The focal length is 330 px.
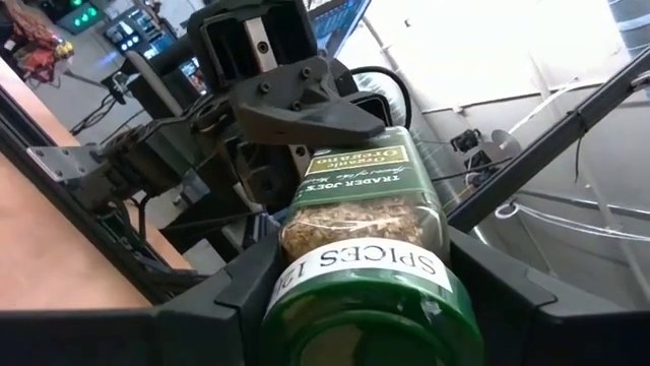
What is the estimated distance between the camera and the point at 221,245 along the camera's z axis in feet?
2.507

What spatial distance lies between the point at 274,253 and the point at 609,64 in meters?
2.917

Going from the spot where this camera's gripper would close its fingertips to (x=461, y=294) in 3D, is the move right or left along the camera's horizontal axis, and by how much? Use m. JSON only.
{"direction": "right", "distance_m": 0.017}

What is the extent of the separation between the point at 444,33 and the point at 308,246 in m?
3.848

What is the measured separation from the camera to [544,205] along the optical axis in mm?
3748

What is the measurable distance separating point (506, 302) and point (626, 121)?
10.642 ft

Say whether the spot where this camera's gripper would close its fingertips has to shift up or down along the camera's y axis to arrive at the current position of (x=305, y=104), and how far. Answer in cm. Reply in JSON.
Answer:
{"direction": "up", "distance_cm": 6.3}

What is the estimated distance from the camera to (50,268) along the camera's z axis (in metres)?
0.332

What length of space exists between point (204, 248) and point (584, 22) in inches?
105.83

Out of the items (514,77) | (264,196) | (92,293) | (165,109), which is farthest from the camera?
(514,77)

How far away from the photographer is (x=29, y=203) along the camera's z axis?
36.7 cm

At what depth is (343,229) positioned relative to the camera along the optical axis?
0.264 feet

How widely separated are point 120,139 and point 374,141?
15.35 inches

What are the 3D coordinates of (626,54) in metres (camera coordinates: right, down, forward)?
(1.856, -0.821, 2.027)

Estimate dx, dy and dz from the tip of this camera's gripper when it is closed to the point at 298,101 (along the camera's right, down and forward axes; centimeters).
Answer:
(-2.6, -6.4, 6.6)

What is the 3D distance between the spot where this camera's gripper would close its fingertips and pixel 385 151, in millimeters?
36

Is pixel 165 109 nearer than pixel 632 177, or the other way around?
pixel 165 109

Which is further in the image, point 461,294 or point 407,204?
point 407,204

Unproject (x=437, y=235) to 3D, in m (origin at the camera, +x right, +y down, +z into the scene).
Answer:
(0.027, 0.012, 0.081)

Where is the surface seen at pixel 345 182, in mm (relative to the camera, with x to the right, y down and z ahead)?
(6, -1, 103)

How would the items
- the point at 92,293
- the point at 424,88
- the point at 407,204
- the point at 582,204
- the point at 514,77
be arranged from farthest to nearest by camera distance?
the point at 424,88
the point at 582,204
the point at 514,77
the point at 92,293
the point at 407,204

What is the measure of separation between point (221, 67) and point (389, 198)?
0.451ft

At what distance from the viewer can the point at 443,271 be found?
68 mm

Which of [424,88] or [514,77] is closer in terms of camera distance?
[514,77]

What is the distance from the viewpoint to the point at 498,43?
2856 mm

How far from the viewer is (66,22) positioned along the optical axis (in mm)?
3987

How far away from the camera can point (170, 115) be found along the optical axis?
29.52 inches
